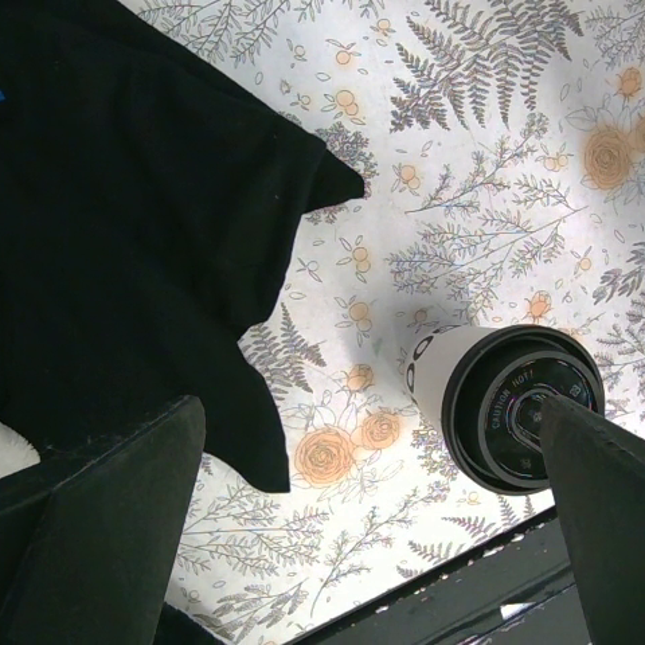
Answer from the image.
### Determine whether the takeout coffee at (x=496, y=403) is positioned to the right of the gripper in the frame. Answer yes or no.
Yes

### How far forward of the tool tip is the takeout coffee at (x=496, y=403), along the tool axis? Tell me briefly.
The gripper's remaining advance to be level with the takeout coffee at (x=496, y=403) is 69 millimetres.

